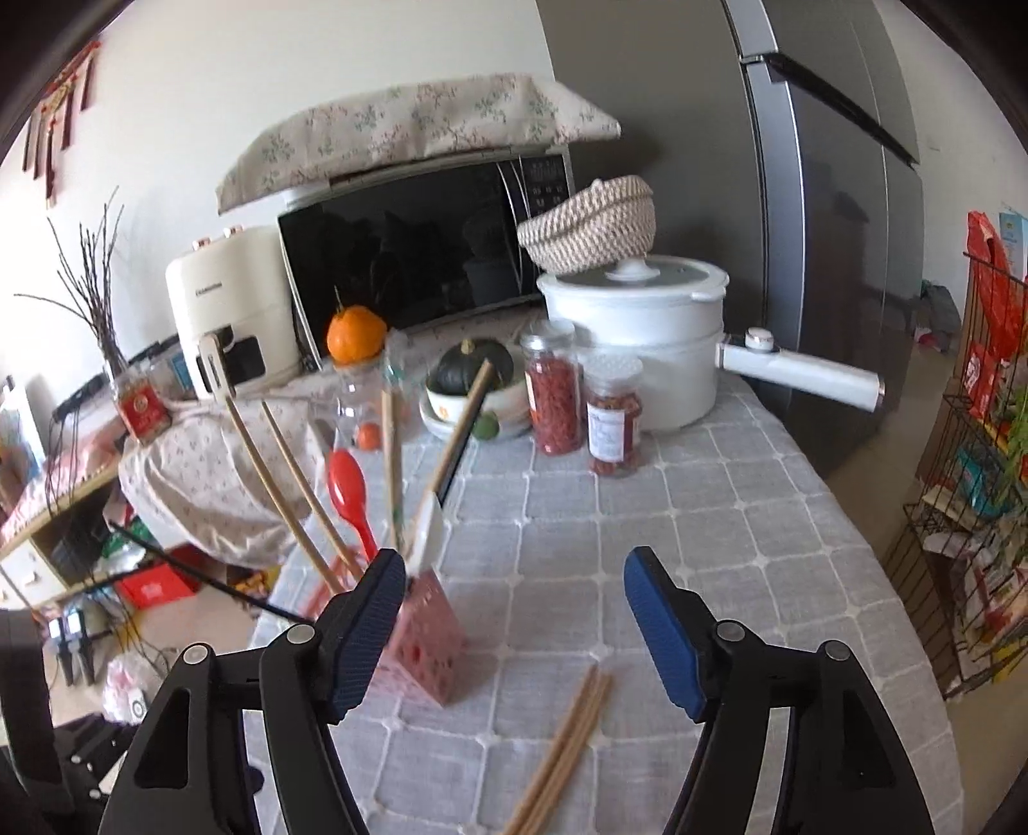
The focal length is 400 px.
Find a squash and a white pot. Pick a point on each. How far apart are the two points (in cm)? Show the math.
Squash: pixel (458, 367), depth ≈ 47.3 cm
White pot: pixel (655, 308), depth ≈ 35.4 cm
Difference in the image plane ≈ 21.0 cm
Depth difference = 47.3 − 35.4 = 11.9 cm
Total distance = √(difference in the image plane² + depth difference²) = √(21.0² + 11.9²) = 24.1 cm
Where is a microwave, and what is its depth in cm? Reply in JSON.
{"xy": [416, 241], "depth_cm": 50.5}
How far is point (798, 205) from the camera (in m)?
0.34
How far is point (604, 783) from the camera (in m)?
0.17
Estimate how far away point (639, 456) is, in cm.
42.9
